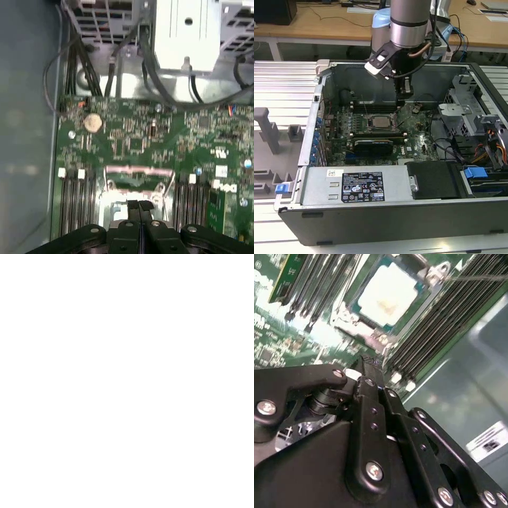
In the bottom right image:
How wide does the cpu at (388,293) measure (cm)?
Maybe 4.3 cm.
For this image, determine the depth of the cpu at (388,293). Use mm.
Looks like 189 mm.
